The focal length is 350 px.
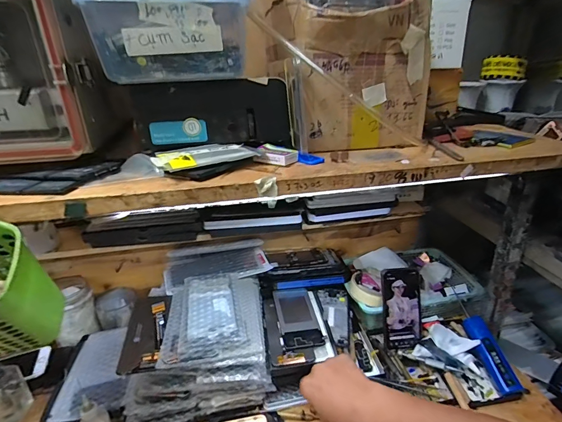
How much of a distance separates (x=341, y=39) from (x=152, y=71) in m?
0.199

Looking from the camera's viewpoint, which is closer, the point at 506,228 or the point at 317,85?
the point at 317,85

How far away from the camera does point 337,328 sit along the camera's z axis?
0.617 m

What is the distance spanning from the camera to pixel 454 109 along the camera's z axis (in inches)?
21.04

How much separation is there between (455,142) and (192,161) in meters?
0.335

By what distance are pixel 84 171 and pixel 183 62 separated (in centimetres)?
14.5

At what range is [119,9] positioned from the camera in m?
0.331

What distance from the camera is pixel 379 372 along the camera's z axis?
0.561 m

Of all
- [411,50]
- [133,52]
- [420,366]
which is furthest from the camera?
[420,366]

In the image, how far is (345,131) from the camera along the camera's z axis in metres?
0.426

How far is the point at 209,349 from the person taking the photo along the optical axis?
0.478 metres

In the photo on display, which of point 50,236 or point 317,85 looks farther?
point 50,236

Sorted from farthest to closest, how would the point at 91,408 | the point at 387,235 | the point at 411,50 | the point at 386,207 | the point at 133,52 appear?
the point at 387,235 > the point at 386,207 > the point at 91,408 > the point at 411,50 > the point at 133,52

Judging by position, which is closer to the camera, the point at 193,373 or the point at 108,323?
the point at 193,373

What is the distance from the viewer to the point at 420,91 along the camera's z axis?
16.18 inches

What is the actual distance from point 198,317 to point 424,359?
1.232 feet

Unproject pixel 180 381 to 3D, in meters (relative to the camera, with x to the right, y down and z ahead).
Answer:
(-0.137, 0.238, 0.499)

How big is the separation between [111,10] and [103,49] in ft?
0.118

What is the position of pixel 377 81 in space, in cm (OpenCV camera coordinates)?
(11.5, -15.2, 40.1)

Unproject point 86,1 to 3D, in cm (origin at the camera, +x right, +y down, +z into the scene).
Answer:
(-17.1, -18.6, 32.8)

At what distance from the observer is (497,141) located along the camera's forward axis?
0.425 m

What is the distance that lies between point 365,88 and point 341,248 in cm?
45.3

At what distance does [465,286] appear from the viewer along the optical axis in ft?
2.219
